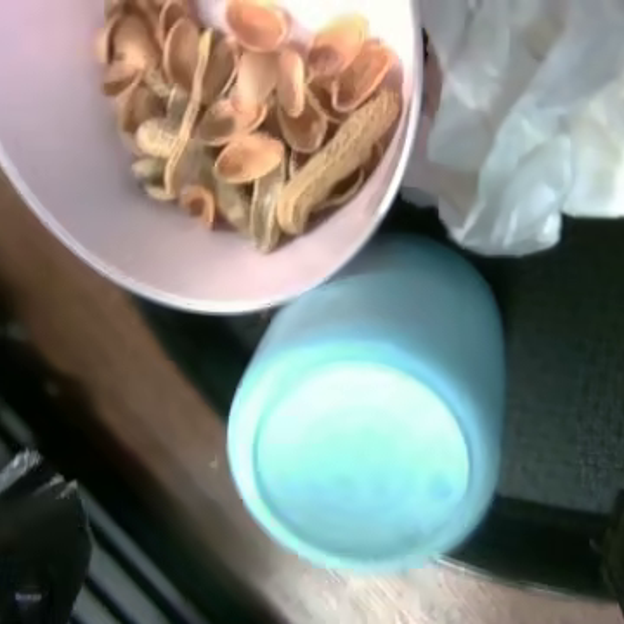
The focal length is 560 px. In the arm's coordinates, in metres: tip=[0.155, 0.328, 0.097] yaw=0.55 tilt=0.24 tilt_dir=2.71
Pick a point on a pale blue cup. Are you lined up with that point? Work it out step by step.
Pale blue cup: at (363, 441)
Where the gripper would land: (361, 461)
Offset right in the picture ~ 0.000 m
Offset up in the picture ~ 0.004 m
Picture right, in the arm's axes = (cos(yaw), sin(yaw)) = (cos(0.55), sin(0.55)) = (0.853, 0.523)
Picture up, in the arm's axes = (-sin(yaw), cos(yaw)) = (-0.523, 0.853)
Move = offset right * picture right + offset up * picture up = 0.000 * (0.853, 0.523) + 0.004 * (-0.523, 0.853) = (-0.002, 0.003) m
New position = tip + move = (0.155, 0.328) + (-0.002, 0.003) = (0.153, 0.331) m
Length of the move = sqrt((-0.002)**2 + 0.003**2) = 0.004 m
Lined up (within 0.02 m)? 0.004 < 0.02, so yes
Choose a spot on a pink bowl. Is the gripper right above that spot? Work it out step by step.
Pink bowl: at (77, 226)
Where the gripper would land: (361, 461)
Offset right in the picture ~ -0.085 m
Offset up in the picture ~ 0.043 m
Picture right, in the arm's axes = (cos(yaw), sin(yaw)) = (cos(0.55), sin(0.55)) = (0.853, 0.523)
Picture up, in the arm's axes = (-sin(yaw), cos(yaw)) = (-0.523, 0.853)
Move = offset right * picture right + offset up * picture up = -0.085 * (0.853, 0.523) + 0.043 * (-0.523, 0.853) = (-0.095, -0.008) m
New position = tip + move = (0.155, 0.328) + (-0.095, -0.008) = (0.060, 0.320) m
Length of the move = sqrt((-0.095)**2 + (-0.008)**2) = 0.095 m
Lined up (within 0.02 m)? 0.095 >= 0.02, so no
